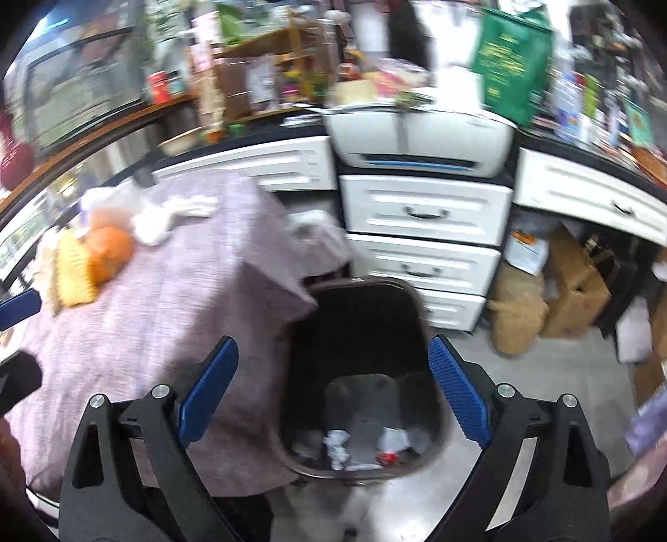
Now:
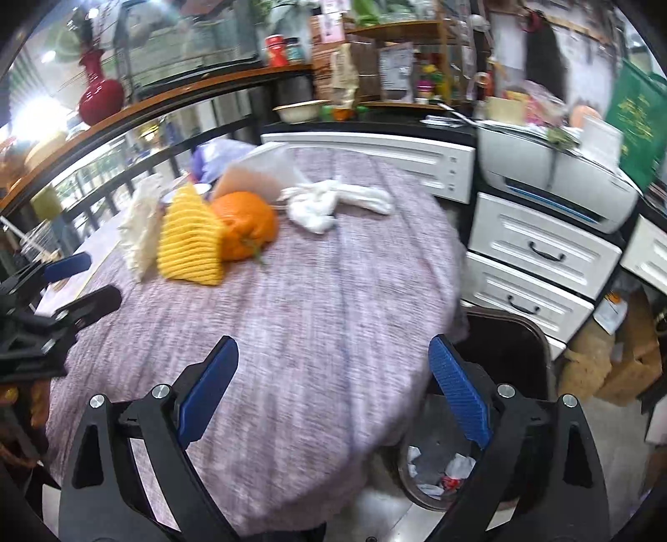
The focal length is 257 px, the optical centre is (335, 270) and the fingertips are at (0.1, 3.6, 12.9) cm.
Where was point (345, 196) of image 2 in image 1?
[176, 210]
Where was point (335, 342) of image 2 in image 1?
[145, 317]
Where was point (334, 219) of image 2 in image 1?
[170, 231]
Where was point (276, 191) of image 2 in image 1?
[128, 221]
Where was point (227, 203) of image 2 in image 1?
[93, 238]
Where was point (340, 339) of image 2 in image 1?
[148, 314]
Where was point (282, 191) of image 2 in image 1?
[131, 220]
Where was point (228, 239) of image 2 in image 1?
[94, 264]
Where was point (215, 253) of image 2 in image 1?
[87, 277]
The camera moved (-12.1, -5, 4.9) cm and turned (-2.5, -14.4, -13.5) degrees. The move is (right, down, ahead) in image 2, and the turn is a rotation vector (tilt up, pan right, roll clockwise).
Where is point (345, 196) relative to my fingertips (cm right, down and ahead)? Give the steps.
Same point in image 1: (176, 210)
Lens distortion: too large to triangulate
Estimated depth ≈ 27.8 cm
Right of the camera ≈ 1.2 cm
Down from the camera ≈ -8.2 cm
Offset = (right, down, depth) - fingertips = (1.2, -8.2, 27.8) - (0.1, 3.6, 12.9) = (1.1, -11.8, 14.9) cm
Between the fingers? no
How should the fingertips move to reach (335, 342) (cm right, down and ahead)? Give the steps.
Same point in image 1: (145, 317)
Lens distortion: too large to triangulate
Estimated depth ≈ 16.5 cm
Right of the camera ≈ 0.0 cm
Down from the camera ≈ 4.8 cm
Offset = (right, down, depth) - fingertips = (0.0, 4.8, 16.5) - (0.1, 3.6, 12.9) = (-0.1, 1.2, 3.6) cm
Between the fingers? no
